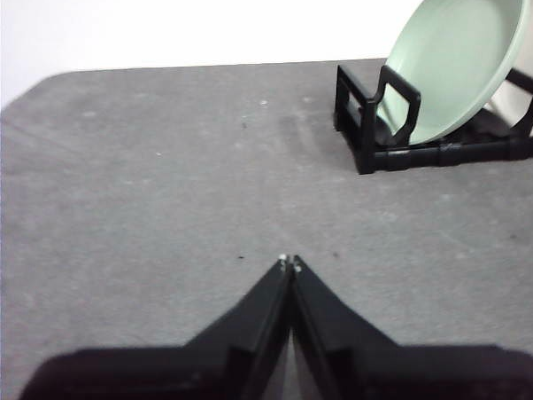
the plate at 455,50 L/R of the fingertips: right
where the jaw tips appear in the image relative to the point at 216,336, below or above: above
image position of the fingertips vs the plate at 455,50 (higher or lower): lower
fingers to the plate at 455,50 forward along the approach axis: 35 cm
